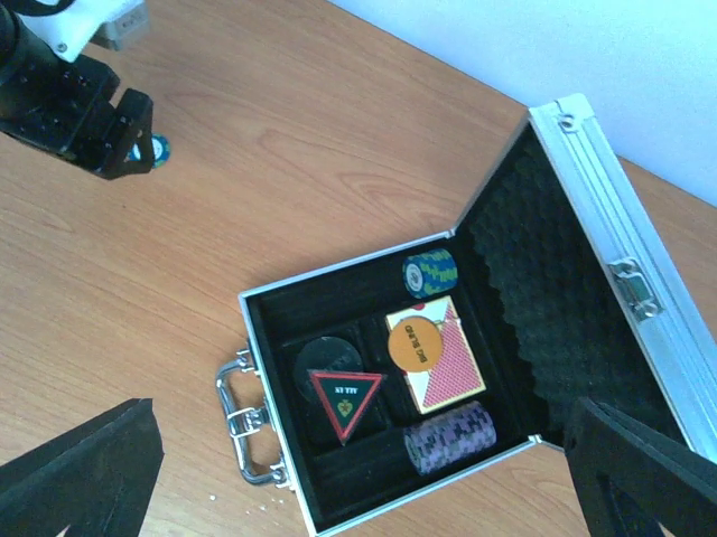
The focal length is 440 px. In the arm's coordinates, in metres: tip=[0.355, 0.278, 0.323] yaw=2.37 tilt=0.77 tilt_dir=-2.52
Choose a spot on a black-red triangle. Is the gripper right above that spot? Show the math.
Black-red triangle: pixel (347, 394)
Going straight down, the gripper lands at: (305, 409)
Gap right in the image ≈ 0.036 m
Gap up in the image ≈ 0.014 m
Image right, in the arm's axes = (cos(yaw), sin(yaw)) = (cos(2.37), sin(2.37)) = (-0.717, 0.697)
Image up, in the arm's axes = (-sin(yaw), cos(yaw)) = (-0.697, -0.717)
Move = gap right × image right + gap up × image up = 0.036 × (-0.717, 0.697) + 0.014 × (-0.697, -0.717) = (-0.036, 0.015) m
New position = tip + move = (0.355, 0.278) + (-0.036, 0.015) = (0.319, 0.293) m
Length of the move = √((-0.036)² + 0.015²) = 0.039 m
Lined up (within 0.02 m)? 0.039 ≥ 0.02, so no
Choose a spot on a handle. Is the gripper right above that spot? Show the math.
Handle: pixel (244, 422)
Going straight down, the gripper lands at: (305, 409)
Gap right in the image ≈ -0.050 m
Gap up in the image ≈ -0.011 m
Image right, in the arm's axes = (cos(yaw), sin(yaw)) = (cos(2.37), sin(2.37)) = (-0.717, 0.697)
Image up, in the arm's axes = (-sin(yaw), cos(yaw)) = (-0.697, -0.717)
Move = gap right × image right + gap up × image up = -0.050 × (-0.717, 0.697) + (-0.011) × (-0.697, -0.717) = (0.044, -0.027) m
New position = tip + move = (0.355, 0.278) + (0.044, -0.027) = (0.399, 0.251) m
Length of the move = √(0.044² + (-0.027)²) = 0.052 m
Lined up (within 0.02 m)? 0.052 ≥ 0.02, so no
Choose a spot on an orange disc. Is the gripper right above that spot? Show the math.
Orange disc: pixel (415, 338)
Going straight down, the gripper lands at: (305, 409)
Gap right in the image ≈ 0.093 m
Gap up in the image ≈ 0.062 m
Image right, in the arm's axes = (cos(yaw), sin(yaw)) = (cos(2.37), sin(2.37)) = (-0.717, 0.697)
Image up, in the arm's axes = (-sin(yaw), cos(yaw)) = (-0.697, -0.717)
Move = gap right × image right + gap up × image up = 0.093 × (-0.717, 0.697) + 0.062 × (-0.697, -0.717) = (-0.110, 0.020) m
New position = tip + move = (0.355, 0.278) + (-0.110, 0.020) = (0.245, 0.298) m
Length of the move = √((-0.110)² + 0.020²) = 0.112 m
Lined up (within 0.02 m)? 0.112 ≥ 0.02, so no
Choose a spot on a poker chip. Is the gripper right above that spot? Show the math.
Poker chip: pixel (459, 433)
Going straight down, the gripper lands at: (305, 409)
Gap right in the image ≈ 0.126 m
Gap up in the image ≈ -0.017 m
Image right, in the arm's axes = (cos(yaw), sin(yaw)) = (cos(2.37), sin(2.37)) = (-0.717, 0.697)
Image up, in the arm's axes = (-sin(yaw), cos(yaw)) = (-0.697, -0.717)
Move = gap right × image right + gap up × image up = 0.126 × (-0.717, 0.697) + (-0.017) × (-0.697, -0.717) = (-0.078, 0.100) m
New position = tip + move = (0.355, 0.278) + (-0.078, 0.100) = (0.277, 0.378) m
Length of the move = √((-0.078)² + 0.100²) = 0.127 m
Lined up (within 0.02 m)? 0.127 ≥ 0.02, so no
